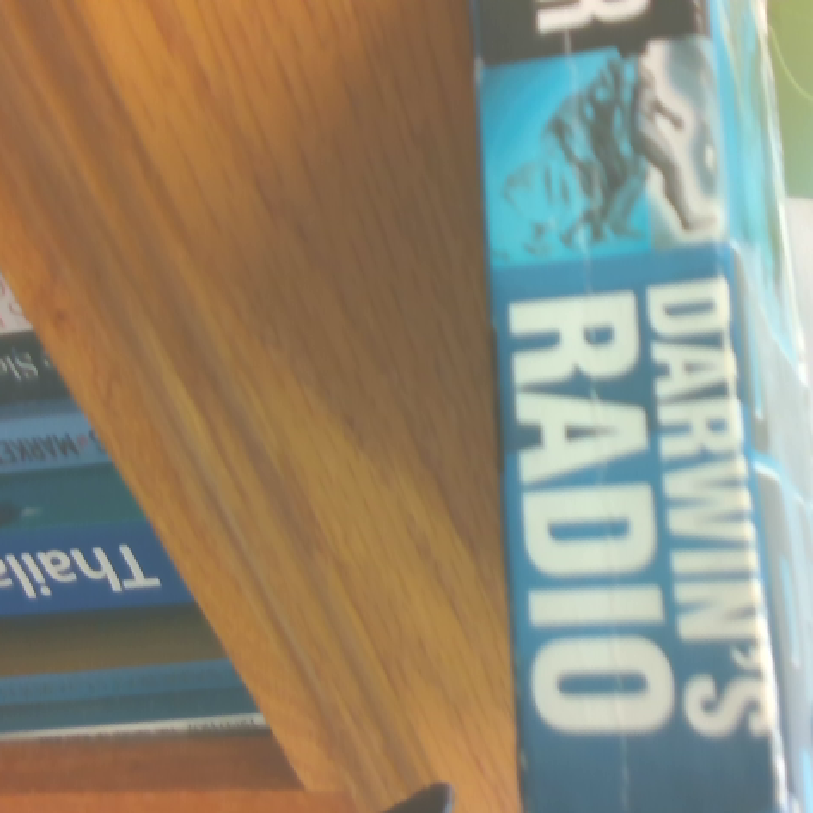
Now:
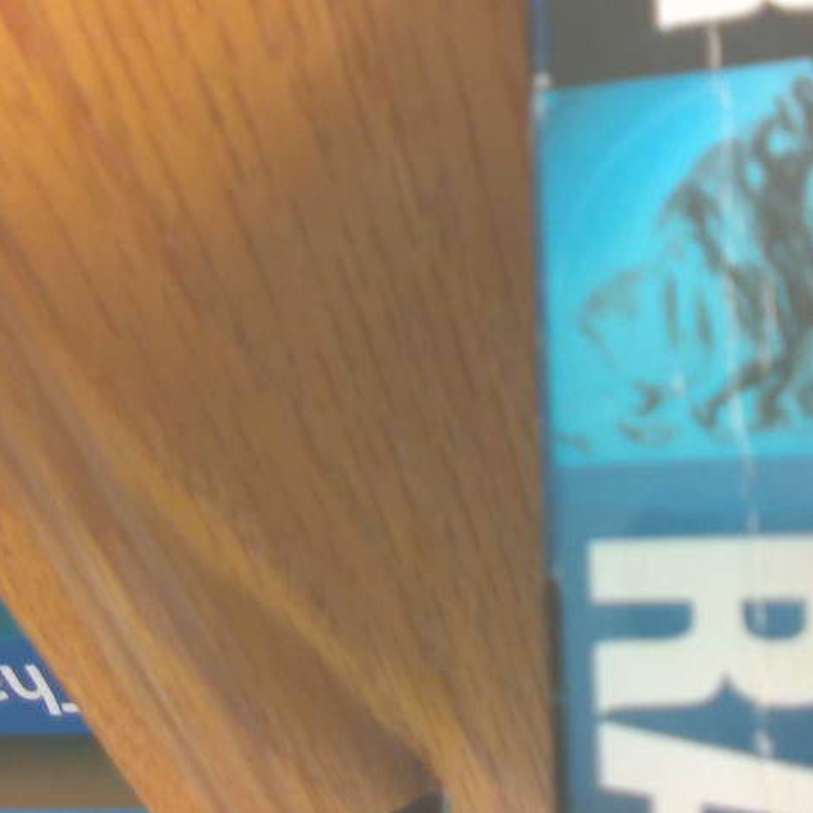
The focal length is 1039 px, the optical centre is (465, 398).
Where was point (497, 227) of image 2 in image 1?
[462, 150]
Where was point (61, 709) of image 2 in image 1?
[122, 585]
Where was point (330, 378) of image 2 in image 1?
[358, 257]
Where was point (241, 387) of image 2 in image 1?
[298, 266]
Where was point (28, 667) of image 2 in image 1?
[95, 550]
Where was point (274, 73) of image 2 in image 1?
[324, 57]
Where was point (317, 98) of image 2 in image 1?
[350, 72]
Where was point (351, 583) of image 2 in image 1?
[371, 407]
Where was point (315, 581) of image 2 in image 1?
[346, 408]
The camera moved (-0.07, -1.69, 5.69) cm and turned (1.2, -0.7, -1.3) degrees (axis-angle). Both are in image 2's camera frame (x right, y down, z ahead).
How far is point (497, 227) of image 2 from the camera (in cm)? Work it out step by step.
Match in image 1: (462, 150)
Lens distortion: small
Corrected for the turn = (462, 150) rotated by (-1.2, 0.7, 1.3) degrees = (480, 173)
Parallax in y = 173 - 227 = -54 px
Pixels from centre = 173 - 398 = -225 px
Depth = (focal length × move down - pixels from centre × move ahead) / parallax = (1039 × (-1.69) - (-225) × 5.69) / (-54) = (-1755.91 - (-1280.25)) / (-54) = -475.66 / (-54) = 8.8 cm
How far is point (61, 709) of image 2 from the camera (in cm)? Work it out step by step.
Match in image 1: (122, 585)
Lens distortion: small
Corrected for the turn = (122, 585) rotated by (-1.2, 0.7, 1.3) degrees = (130, 599)
Parallax in y = 599 - 709 = -110 px
Pixels from centre = 599 - 398 = 201 px
Depth = (focal length × move down - pixels from centre × move ahead) / parallax = (1039 × (-1.69) - 201 × 5.69) / (-110) = (-1755.91 - 1143.69) / (-110) = -2899.6 / (-110) = 26.4 cm
